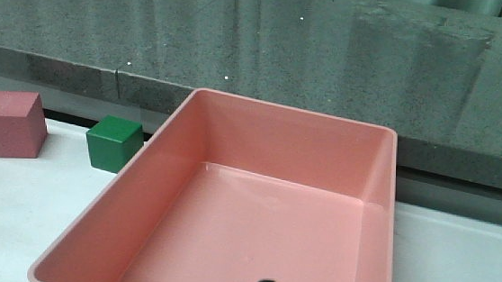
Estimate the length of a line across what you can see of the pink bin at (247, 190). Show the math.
Physical size ≈ 25.4 cm
Edges: (63, 233), (392, 245)
Size in the image = √((392 − 63)² + (245 − 233)²) = 329 px
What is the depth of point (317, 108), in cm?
54.7
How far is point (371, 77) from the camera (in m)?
0.64
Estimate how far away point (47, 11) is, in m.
0.69
